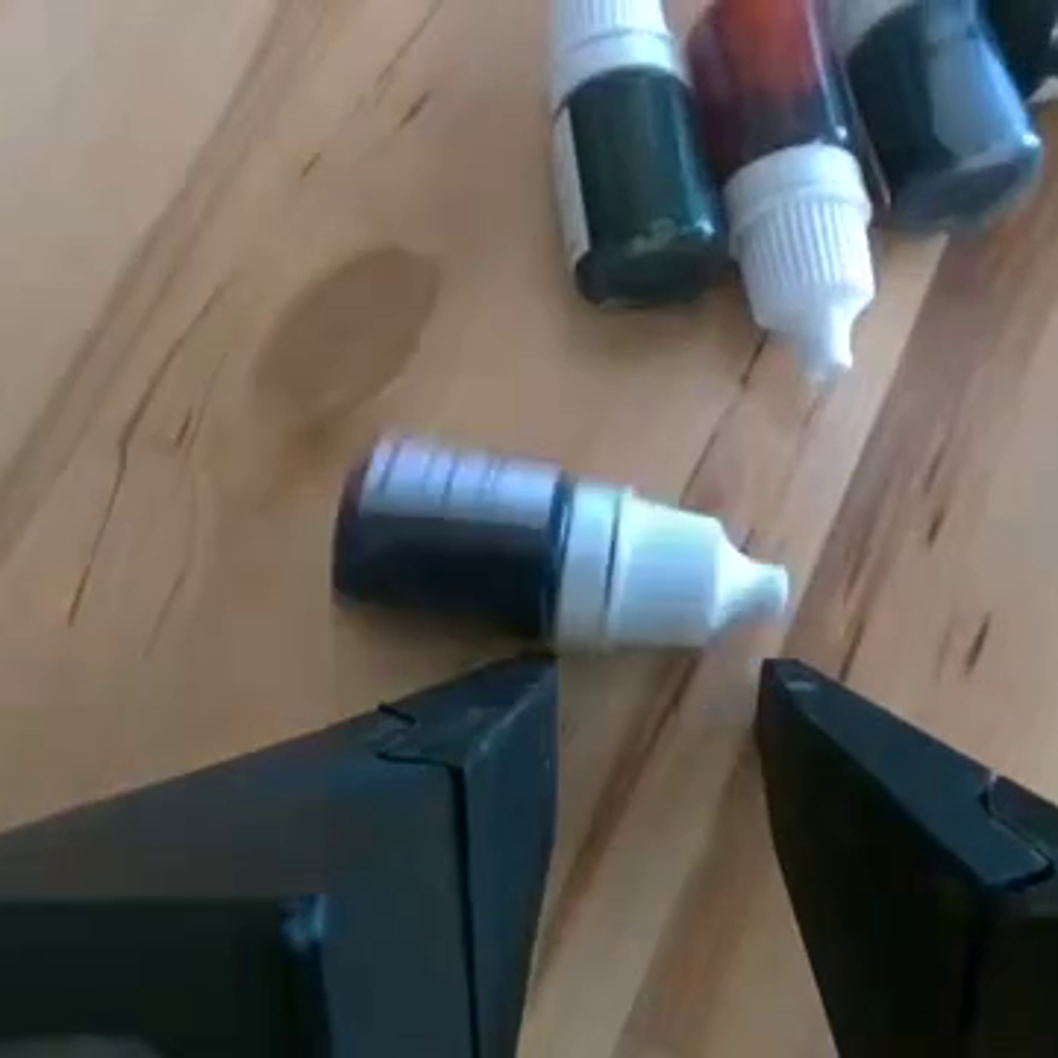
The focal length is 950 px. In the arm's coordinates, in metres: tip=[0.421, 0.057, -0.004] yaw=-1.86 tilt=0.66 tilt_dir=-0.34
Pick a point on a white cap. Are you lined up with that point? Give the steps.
White cap: at (662, 574)
Going straight down, the gripper lands at: (670, 691)
Offset right in the picture ≈ -0.002 m
Offset up in the picture ≈ 0.011 m
Picture right, in the arm's axes = (cos(yaw), sin(yaw)) = (cos(-1.86), sin(-1.86)) = (-0.285, -0.958)
Picture up, in the arm's axes = (-sin(yaw), cos(yaw)) = (0.958, -0.285)
Move = offset right × picture right + offset up × picture up = -0.002 × (-0.285, -0.958) + 0.011 × (0.958, -0.285) = (0.011, -0.001) m
Goal = tip + move = (0.421, 0.057) + (0.011, -0.001) = (0.432, 0.056) m
Distance to move = √(0.011² + (-0.001)²) = 0.011 m
Lined up (within 0.02 m)? 0.011 < 0.02, so yes
